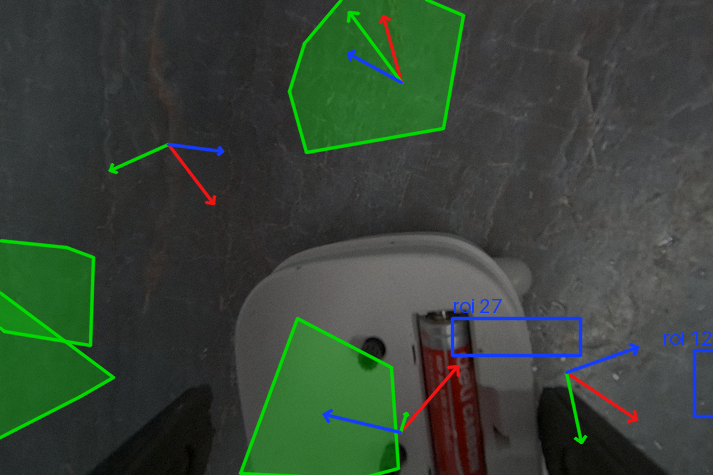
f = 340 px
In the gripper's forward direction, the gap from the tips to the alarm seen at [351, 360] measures 0.9 centimetres.
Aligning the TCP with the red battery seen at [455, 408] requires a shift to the right.
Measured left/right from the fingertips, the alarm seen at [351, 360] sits 0.5 centimetres left.
